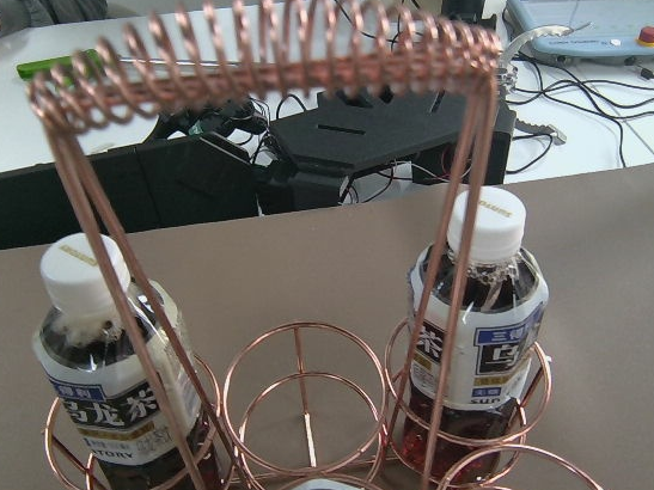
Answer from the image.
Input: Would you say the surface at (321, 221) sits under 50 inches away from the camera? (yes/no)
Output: yes
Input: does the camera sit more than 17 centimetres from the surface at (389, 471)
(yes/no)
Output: yes
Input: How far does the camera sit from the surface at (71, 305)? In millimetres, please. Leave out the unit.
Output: 213
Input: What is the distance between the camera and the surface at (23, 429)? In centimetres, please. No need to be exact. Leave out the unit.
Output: 39
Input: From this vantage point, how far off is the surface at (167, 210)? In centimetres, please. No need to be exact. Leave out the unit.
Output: 59
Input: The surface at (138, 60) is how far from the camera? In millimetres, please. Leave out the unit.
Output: 106
